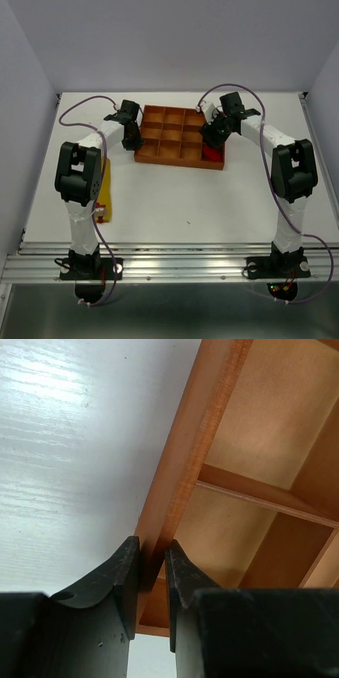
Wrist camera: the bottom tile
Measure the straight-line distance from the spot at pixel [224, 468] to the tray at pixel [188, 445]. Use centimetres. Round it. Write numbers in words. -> six centimetres
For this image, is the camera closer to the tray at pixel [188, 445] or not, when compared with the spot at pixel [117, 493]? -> yes
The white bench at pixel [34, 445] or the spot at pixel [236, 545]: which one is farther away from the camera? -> the spot at pixel [236, 545]
